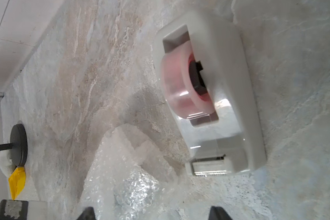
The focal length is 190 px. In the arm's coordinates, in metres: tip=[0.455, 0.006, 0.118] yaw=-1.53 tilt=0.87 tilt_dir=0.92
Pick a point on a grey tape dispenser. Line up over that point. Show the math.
Grey tape dispenser: pixel (220, 100)
Where the gripper would land: (232, 169)
Gap right in the image ≈ 0.008 m, ignoring height (the point only appears left of the landing spot because of the viewpoint)
Gap up in the image ≈ 0.054 m
Image right, in the arm's axes = (cos(yaw), sin(yaw)) = (cos(-1.53), sin(-1.53)) = (0.041, -0.999)
Image up, in the arm's axes = (-sin(yaw), cos(yaw)) = (0.999, 0.041)
Move = gap right × image right + gap up × image up = 0.008 × (0.041, -0.999) + 0.054 × (0.999, 0.041) = (0.054, -0.006) m
Goal = tip + move = (0.455, 0.006) + (0.054, -0.006) = (0.509, 0.000) m
Distance to move = √(0.054² + (-0.006)²) = 0.054 m
Lined up to begin with (within 0.02 m)? 0.054 ≥ 0.02, so no
